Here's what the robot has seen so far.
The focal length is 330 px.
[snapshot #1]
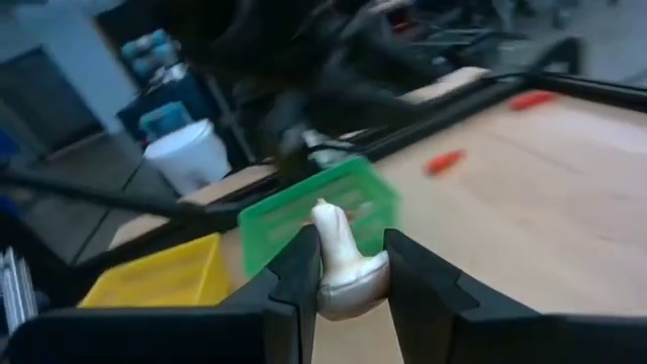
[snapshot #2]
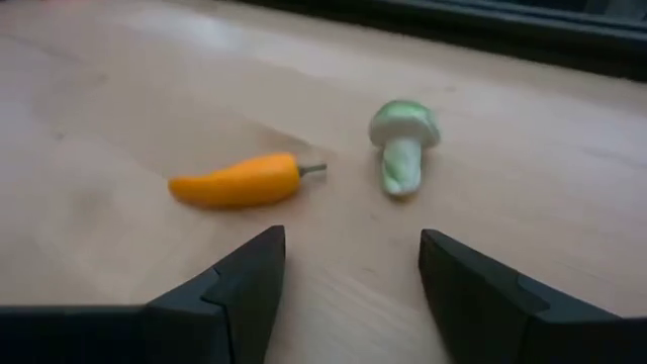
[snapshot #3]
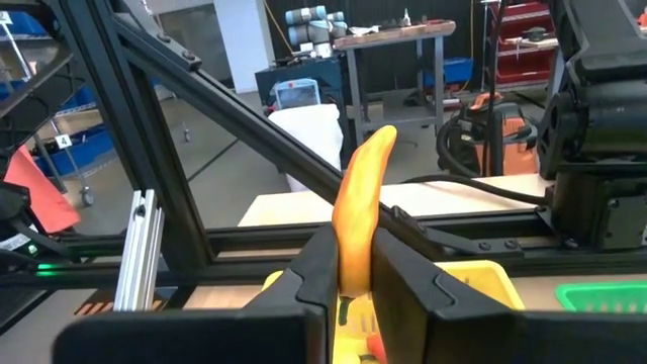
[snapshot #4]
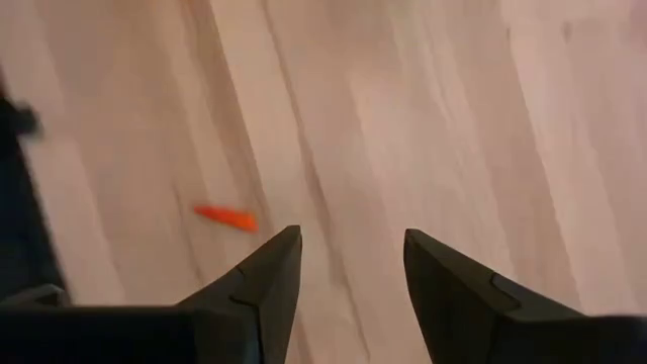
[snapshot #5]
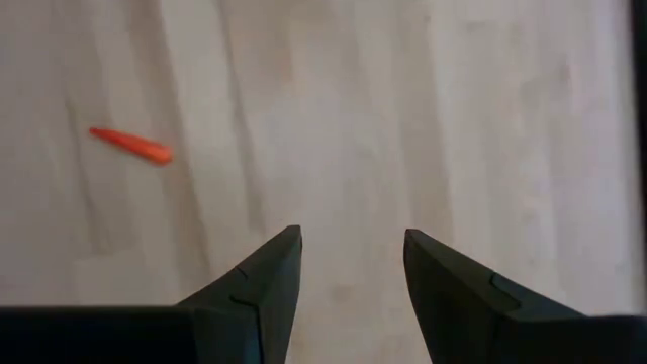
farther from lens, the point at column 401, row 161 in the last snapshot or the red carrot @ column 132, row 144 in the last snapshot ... point at column 401, row 161 in the last snapshot
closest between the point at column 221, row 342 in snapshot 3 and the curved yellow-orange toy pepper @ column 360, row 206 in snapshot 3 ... point at column 221, row 342 in snapshot 3
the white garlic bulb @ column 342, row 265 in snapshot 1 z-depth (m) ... 0.095
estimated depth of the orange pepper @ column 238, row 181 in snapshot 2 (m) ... 0.115
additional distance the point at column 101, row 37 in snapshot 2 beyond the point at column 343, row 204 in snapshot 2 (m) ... 0.105
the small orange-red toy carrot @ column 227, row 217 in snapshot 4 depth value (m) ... 0.268
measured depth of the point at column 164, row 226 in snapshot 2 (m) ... 0.117
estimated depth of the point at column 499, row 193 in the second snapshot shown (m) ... 0.114
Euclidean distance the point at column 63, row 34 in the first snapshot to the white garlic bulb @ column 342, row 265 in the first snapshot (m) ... 5.348
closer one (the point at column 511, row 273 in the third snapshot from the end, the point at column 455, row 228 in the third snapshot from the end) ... point at column 511, row 273 in the third snapshot from the end
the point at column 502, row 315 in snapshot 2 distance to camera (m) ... 0.065
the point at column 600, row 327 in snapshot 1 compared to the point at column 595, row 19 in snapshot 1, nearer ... point at column 600, row 327 in snapshot 1
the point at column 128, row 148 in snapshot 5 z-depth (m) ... 0.236
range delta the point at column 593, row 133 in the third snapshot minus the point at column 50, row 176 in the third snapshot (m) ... -2.464
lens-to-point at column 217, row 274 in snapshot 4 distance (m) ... 0.276
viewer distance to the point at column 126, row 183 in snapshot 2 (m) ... 0.132
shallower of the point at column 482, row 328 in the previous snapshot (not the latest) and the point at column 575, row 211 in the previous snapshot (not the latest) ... point at column 482, row 328 in the previous snapshot (not the latest)
